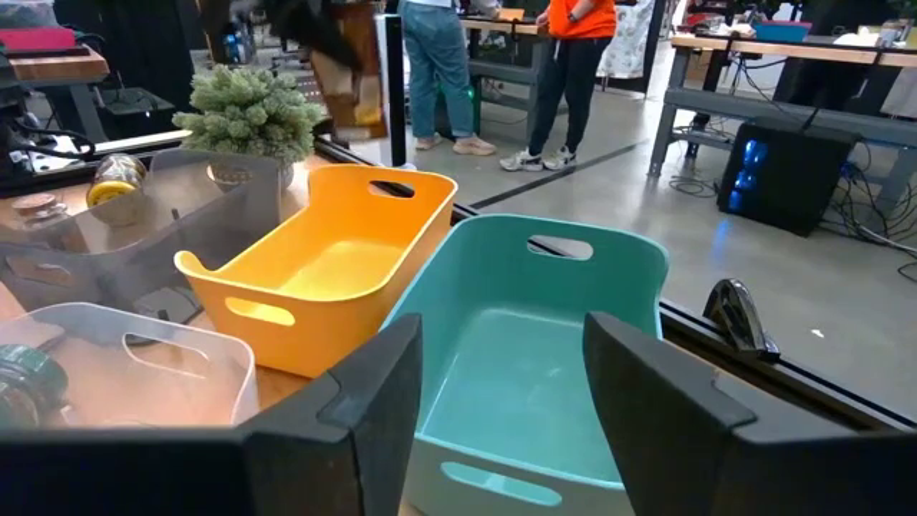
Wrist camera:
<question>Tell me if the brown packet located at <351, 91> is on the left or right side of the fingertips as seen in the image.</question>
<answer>left</answer>
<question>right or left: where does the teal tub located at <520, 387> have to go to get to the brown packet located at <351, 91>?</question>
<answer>left</answer>
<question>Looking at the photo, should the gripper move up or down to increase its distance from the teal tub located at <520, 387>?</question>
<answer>up</answer>
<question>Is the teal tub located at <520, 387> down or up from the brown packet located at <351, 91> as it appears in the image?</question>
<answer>down</answer>
